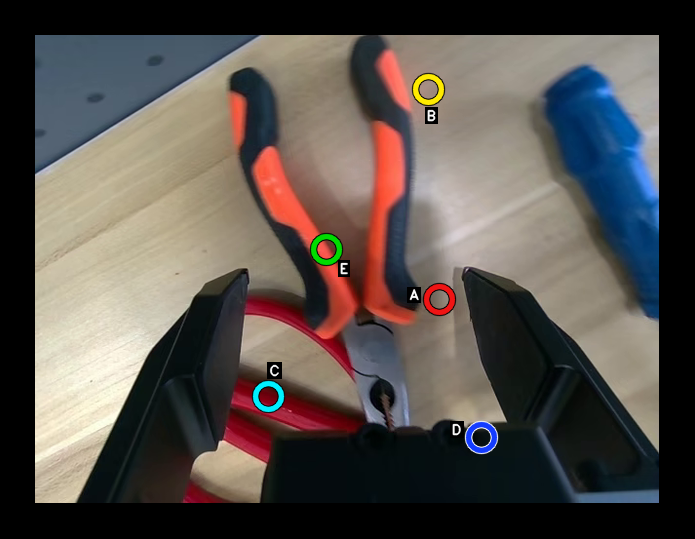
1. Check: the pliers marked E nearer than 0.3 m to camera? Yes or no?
yes
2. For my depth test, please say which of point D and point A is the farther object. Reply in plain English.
That's point A.
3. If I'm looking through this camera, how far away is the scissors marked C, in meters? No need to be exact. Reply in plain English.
Looks like 0.15 m.
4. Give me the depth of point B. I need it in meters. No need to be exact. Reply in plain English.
0.13 m or so.
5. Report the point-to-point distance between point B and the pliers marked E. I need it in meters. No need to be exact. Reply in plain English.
About 0.06 m apart.
